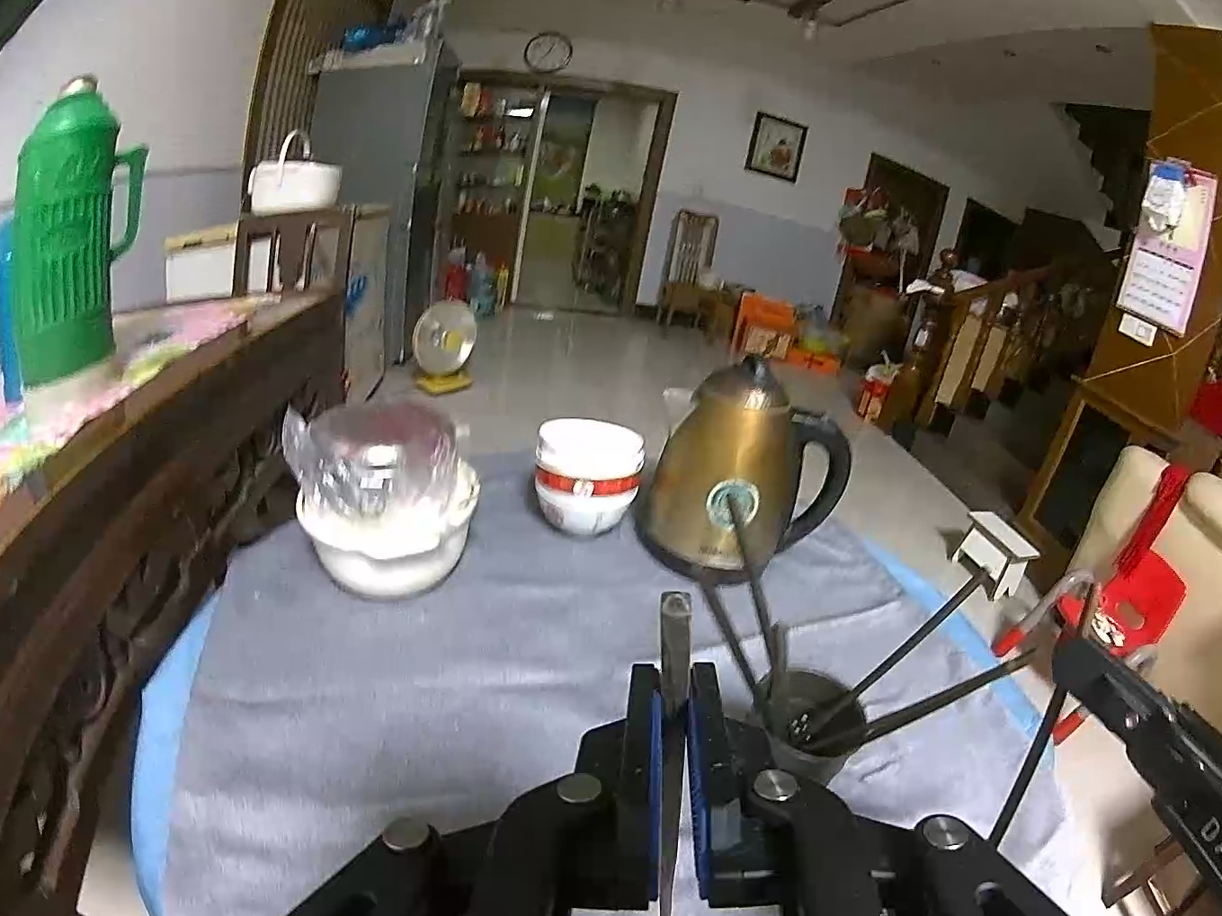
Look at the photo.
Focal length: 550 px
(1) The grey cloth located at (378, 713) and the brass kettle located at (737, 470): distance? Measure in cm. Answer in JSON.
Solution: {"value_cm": 39.0}
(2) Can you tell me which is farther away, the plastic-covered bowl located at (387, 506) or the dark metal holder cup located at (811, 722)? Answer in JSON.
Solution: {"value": "plastic-covered bowl"}
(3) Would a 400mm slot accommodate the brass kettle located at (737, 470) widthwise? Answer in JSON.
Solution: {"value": true}
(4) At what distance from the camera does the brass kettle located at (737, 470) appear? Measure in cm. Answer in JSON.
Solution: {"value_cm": 53.3}
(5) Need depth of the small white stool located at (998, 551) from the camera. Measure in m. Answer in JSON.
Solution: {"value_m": 1.771}
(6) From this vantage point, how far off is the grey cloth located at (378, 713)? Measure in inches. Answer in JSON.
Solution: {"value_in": 14.6}
